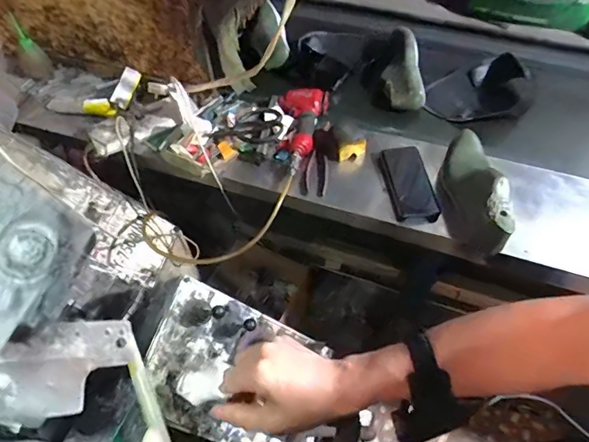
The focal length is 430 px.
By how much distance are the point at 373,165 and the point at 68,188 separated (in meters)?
0.640

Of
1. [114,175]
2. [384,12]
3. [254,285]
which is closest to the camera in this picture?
[114,175]

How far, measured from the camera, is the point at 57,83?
1.053 metres

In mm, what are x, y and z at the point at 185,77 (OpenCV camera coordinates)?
(-250, -329, 993)

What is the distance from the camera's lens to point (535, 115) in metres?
1.005

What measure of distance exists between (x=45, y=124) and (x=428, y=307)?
119.1 centimetres

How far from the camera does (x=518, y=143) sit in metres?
1.009

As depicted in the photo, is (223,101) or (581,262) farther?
(223,101)

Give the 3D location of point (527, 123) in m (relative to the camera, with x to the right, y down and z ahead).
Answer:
(0.538, -0.226, 1.005)

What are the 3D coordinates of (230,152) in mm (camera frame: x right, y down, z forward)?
(-137, -147, 933)

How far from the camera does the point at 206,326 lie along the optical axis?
0.750 meters

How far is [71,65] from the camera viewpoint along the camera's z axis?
1082 mm

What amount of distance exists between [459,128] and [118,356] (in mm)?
864

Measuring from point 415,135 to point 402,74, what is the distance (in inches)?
5.70

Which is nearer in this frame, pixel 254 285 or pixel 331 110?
pixel 331 110

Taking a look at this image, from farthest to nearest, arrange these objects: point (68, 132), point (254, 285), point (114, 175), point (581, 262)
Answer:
1. point (254, 285)
2. point (114, 175)
3. point (68, 132)
4. point (581, 262)

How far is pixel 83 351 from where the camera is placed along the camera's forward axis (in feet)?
1.426

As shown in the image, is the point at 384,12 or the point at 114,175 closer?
the point at 114,175

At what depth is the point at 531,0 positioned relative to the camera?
1041 millimetres

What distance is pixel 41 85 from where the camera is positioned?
3.428ft

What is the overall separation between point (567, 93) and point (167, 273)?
1002mm

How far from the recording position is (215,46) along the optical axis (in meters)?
0.927

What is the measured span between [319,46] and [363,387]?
98.0cm
